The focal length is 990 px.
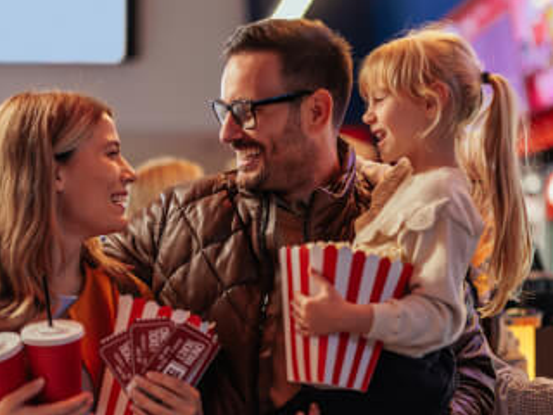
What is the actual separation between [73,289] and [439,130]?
0.76m

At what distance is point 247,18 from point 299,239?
24.5 feet

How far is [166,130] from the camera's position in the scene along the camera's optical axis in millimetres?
9346

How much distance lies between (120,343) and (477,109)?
0.85m

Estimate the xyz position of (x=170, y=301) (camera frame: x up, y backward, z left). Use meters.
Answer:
(-0.18, -1.93, 0.21)

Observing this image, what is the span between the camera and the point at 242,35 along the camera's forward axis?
1961mm

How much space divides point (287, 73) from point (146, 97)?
7292 mm

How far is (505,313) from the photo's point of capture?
104 inches

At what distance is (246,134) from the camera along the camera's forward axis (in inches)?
75.2

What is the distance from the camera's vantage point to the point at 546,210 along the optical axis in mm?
9263

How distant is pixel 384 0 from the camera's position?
8.87 meters

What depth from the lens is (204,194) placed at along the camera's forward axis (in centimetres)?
203

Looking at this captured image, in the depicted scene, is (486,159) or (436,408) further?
(486,159)

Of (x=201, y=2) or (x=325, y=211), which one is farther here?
(x=201, y=2)

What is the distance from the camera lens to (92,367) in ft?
5.92

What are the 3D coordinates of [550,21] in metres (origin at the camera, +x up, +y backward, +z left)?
(1.28, -6.82, -1.89)

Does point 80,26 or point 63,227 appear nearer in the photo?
point 63,227

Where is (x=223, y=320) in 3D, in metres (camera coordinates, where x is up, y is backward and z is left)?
(-0.21, -1.86, 0.10)

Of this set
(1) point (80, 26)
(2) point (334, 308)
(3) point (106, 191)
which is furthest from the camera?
(1) point (80, 26)

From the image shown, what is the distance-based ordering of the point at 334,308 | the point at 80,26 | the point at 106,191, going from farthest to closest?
1. the point at 80,26
2. the point at 106,191
3. the point at 334,308

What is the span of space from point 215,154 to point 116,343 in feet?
31.0

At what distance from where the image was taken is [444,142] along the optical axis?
190cm

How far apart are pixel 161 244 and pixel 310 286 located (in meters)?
0.53
